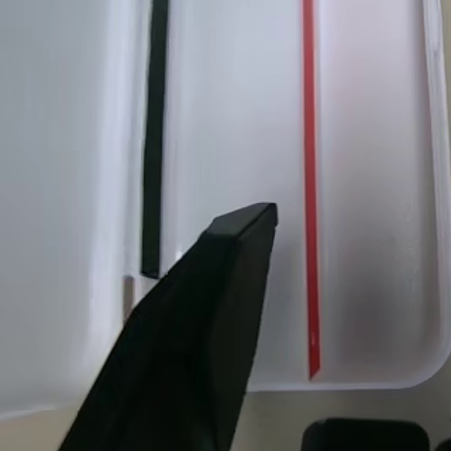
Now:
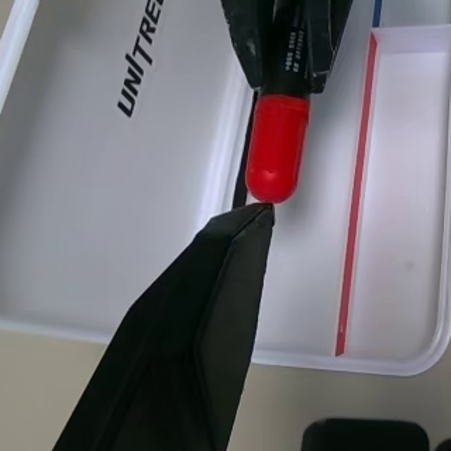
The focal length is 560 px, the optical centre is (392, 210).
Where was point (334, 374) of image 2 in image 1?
[312, 395]
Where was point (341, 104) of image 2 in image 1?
[274, 30]
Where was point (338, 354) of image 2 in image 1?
[313, 374]
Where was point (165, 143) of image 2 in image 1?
[24, 114]
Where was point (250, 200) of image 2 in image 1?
[168, 175]
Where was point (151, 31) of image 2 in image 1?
out of view
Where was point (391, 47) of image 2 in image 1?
out of view
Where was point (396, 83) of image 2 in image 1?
out of view
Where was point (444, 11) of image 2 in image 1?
out of view
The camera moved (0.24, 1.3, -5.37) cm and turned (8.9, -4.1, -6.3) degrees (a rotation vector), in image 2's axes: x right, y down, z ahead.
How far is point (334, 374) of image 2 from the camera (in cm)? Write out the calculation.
Same point in image 1: (312, 395)
Lens distortion: small
With the camera's turn undone = (312, 395) rotated by (-8.9, 4.1, 6.3) degrees = (323, 487)
Parallax in y = 487 - 374 = 113 px
Pixels from centre = 487 - 210 = 277 px
Depth = (focal length × move down - pixels from centre × move ahead) / parallax = (560 × 1.3 - 277 × (-5.37)) / 113 = (728 - (-1487.49)) / 113 = 2215.49 / 113 = 19.6 cm
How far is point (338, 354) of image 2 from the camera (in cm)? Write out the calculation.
Same point in image 1: (313, 374)
Lens distortion: small
With the camera's turn undone = (313, 374) rotated by (-8.9, 4.1, 6.3) degrees = (327, 463)
Parallax in y = 463 - 354 = 109 px
Pixels from centre = 463 - 210 = 253 px
Depth = (focal length × move down - pixels from centre × move ahead) / parallax = (560 × 1.3 - 253 × (-5.37)) / 109 = (728 - (-1358.61)) / 109 = 2086.61 / 109 = 19.1 cm
